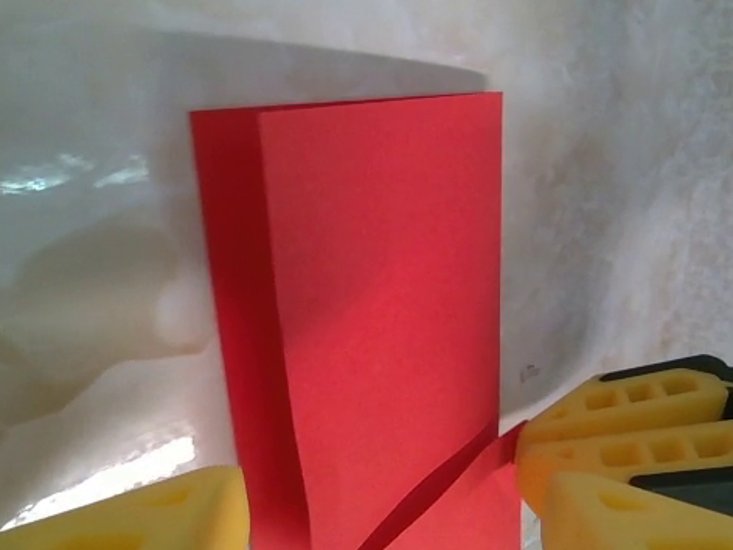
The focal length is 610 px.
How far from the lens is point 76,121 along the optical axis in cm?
9.3

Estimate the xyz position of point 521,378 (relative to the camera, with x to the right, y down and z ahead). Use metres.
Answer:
(0.055, 0.037, 0.216)

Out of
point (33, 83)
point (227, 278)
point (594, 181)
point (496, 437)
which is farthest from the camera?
point (594, 181)

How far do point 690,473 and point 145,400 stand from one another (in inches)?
4.69

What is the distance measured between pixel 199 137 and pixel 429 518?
103mm

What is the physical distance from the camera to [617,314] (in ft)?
0.919

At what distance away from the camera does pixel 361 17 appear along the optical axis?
132 mm

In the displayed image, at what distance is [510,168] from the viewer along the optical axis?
18.8 cm

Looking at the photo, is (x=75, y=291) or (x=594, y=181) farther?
(x=594, y=181)

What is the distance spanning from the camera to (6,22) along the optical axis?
0.275ft

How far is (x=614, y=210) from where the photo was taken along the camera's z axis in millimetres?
257

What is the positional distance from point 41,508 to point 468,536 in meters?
0.110

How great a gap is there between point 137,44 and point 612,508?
3.80 inches

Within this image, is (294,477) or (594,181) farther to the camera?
(594,181)

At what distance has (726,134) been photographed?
1.248 ft

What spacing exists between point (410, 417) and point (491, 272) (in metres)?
0.046

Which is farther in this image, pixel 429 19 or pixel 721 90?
pixel 721 90

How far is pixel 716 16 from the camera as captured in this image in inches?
12.86

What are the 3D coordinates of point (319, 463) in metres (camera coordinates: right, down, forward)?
(-0.009, 0.035, 0.114)

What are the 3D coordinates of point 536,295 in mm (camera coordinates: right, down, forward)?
(60, 7, 214)

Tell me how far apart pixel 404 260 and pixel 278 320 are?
0.035 m

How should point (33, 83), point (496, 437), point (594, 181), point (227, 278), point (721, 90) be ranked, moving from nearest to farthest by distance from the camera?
point (33, 83), point (227, 278), point (496, 437), point (594, 181), point (721, 90)

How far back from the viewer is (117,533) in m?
0.071
